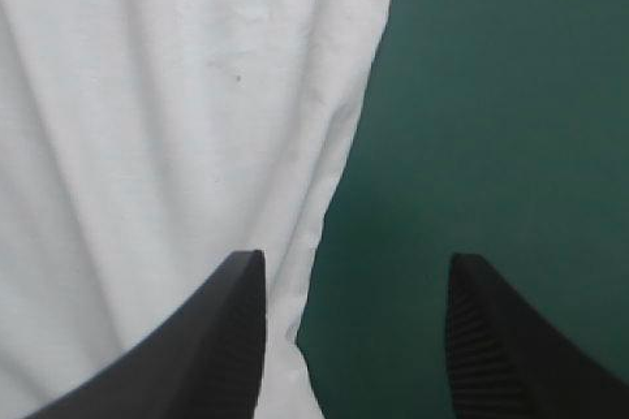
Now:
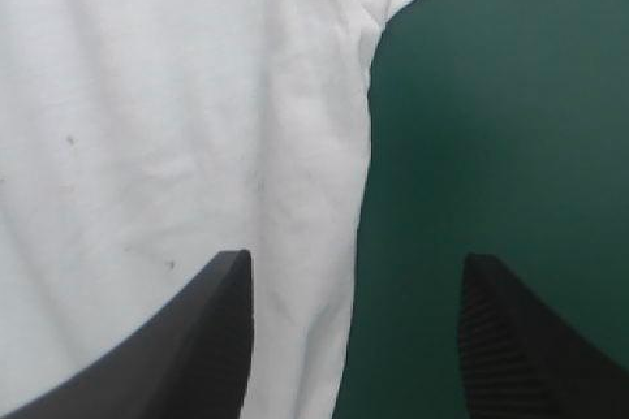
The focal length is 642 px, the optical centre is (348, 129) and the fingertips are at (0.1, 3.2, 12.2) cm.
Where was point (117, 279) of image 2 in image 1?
[199, 82]
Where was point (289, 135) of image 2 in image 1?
out of view
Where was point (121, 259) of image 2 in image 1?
[204, 70]
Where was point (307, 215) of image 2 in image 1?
[344, 41]
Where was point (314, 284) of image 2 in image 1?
[340, 87]
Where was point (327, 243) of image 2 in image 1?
[353, 63]
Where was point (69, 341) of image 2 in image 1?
[155, 119]
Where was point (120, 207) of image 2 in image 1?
[211, 35]
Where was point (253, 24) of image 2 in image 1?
out of view
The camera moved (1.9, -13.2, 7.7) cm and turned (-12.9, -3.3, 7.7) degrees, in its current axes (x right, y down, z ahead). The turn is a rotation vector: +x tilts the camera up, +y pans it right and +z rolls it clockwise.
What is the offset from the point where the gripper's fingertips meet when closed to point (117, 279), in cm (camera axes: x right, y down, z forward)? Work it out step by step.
Match in image 1: (199, 82)
Lens distortion: small
Corrected for the turn = (199, 82) rotated by (12.9, 3.3, -7.7) degrees = (218, -47)
Disparity in y = -47 − 279 = -326 px
Pixels from centre = -47 − 129 = -176 px
Depth = (focal length × move down − pixels from centre × move ahead) / disparity = (642 × (-13.2) − (-176) × 7.7) / (-326) = (-8474.4 − (-1355.2)) / (-326) = -7119.2 / (-326) = 21.8 cm
Right of the camera = (x − centre x) × depth / focal length = (117 − 348) × 21.8 / 642 = -7.8 cm
Down from the camera = (y − centre y) × depth / focal length = (279 − 129) × 21.8 / 642 = 5.1 cm
Offset = (right, down, depth) − fingertips = (-7.8, 5.1, 21.8) − (0.1, 3.2, 12.2) = (-7.9, 1.9, 9.6) cm
Between the fingers? no
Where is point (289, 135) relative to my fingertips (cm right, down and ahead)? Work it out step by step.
Match in image 1: out of view, so can't triangulate
Estimated depth ≈ 20.8 cm
Right of the camera = (x − centre x) × depth / focal length = (289 − 348) × 20.8 / 642 = -1.9 cm
Down from the camera = (y − centre y) × depth / focal length = (135 − 129) × 20.8 / 642 = 0.2 cm
Offset = (right, down, depth) − fingertips = (-1.9, 0.2, 20.8) − (0.1, 3.2, 12.2) = (-2.0, -3.0, 8.6) cm
Between the fingers? no
